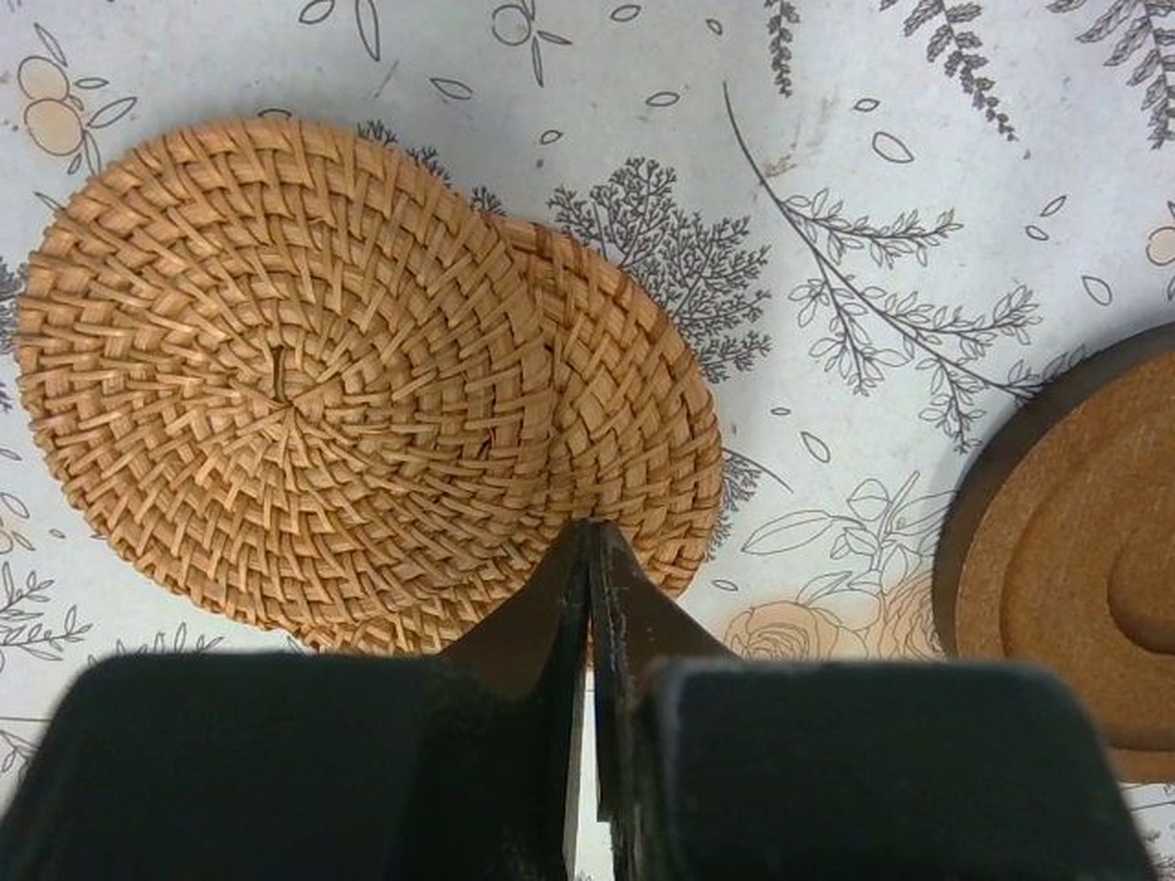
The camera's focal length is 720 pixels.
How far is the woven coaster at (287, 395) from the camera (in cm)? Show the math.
Physical span: about 9.8 cm
Opposite edges: (19, 313), (550, 435)
Span in pixels = sqrt((550 - 19)^2 + (435 - 313)^2) = 545 px
Depth = focal length * physical span / span in pixels = 720 * 9.8 / 545 = 12.9 cm
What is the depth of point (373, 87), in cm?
12.8
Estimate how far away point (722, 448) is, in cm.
14.7
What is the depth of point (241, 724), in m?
0.032
